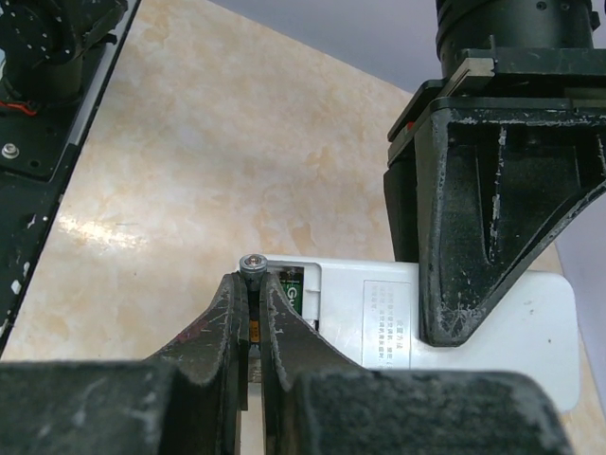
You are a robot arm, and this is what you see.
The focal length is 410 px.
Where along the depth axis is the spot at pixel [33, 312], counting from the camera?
about 11.8 inches
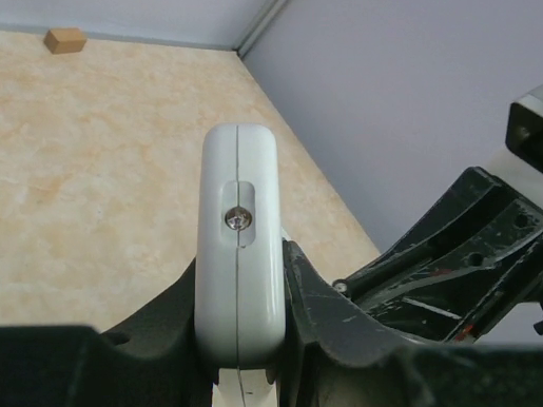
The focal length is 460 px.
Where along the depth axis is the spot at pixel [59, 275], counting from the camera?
about 17.6 inches
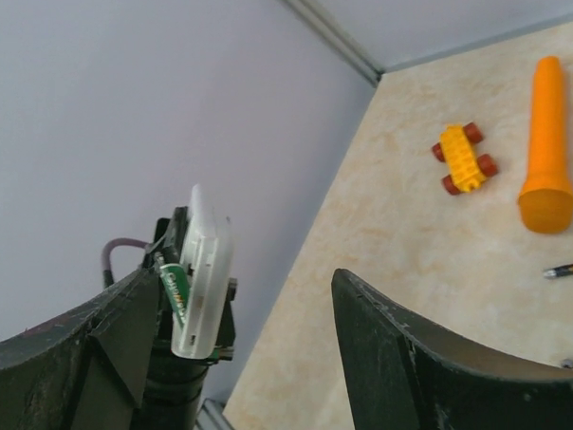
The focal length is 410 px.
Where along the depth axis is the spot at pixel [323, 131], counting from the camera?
about 32.9 inches
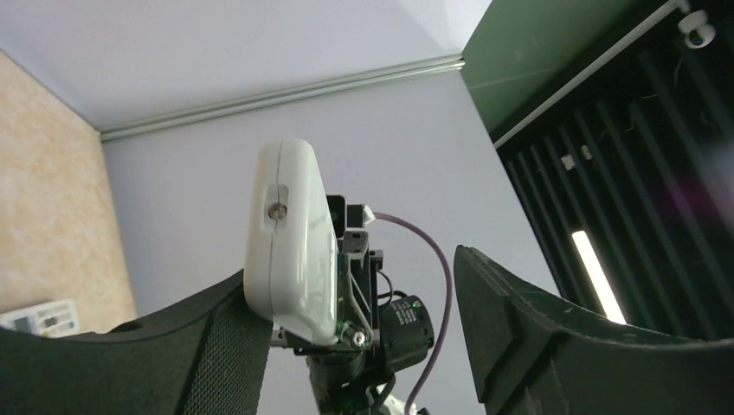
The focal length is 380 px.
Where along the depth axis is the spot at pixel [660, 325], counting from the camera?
about 78.6 inches
